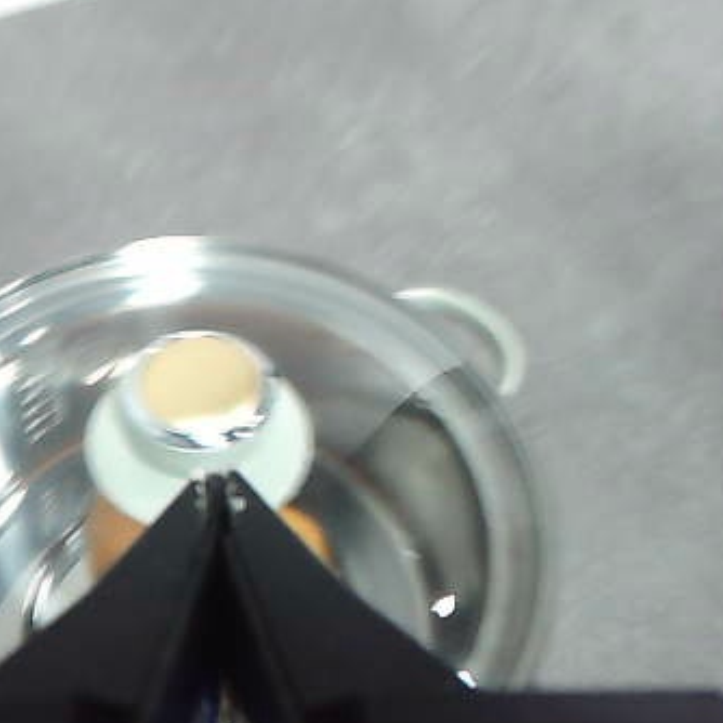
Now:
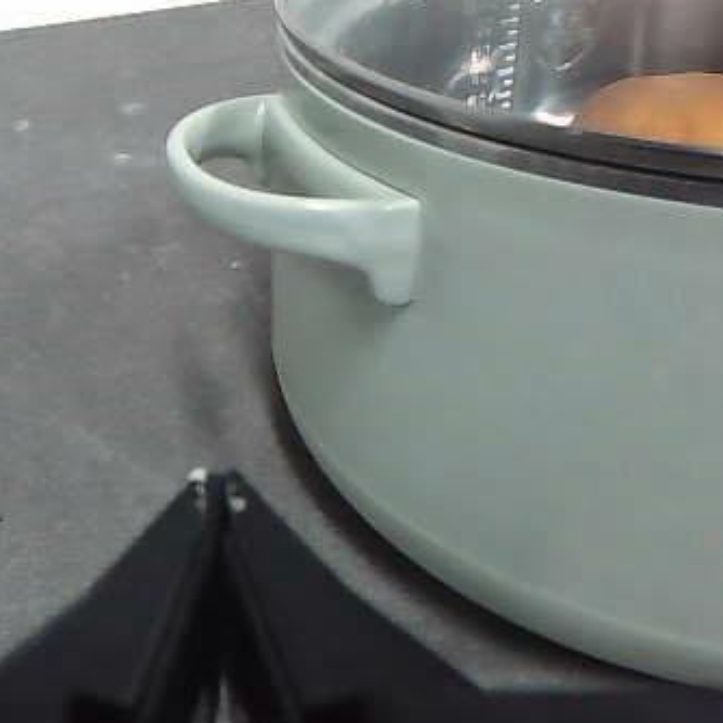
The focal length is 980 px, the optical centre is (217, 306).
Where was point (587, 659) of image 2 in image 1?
out of view
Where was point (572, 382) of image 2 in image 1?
out of view
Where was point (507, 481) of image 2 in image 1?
out of view
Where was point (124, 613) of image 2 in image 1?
on the gripper
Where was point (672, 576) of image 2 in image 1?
out of view
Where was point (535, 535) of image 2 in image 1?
out of view
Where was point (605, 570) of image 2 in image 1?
out of view
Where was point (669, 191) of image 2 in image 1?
out of view
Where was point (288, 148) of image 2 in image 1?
out of view
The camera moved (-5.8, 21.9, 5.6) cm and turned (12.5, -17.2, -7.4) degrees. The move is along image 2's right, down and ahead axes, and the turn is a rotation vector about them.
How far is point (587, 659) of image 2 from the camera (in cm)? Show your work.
In image 1: out of view, so can't triangulate
Estimated depth ≈ 24.9 cm
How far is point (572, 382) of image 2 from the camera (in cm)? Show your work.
In image 1: out of view, so can't triangulate
Estimated depth ≈ 19.4 cm
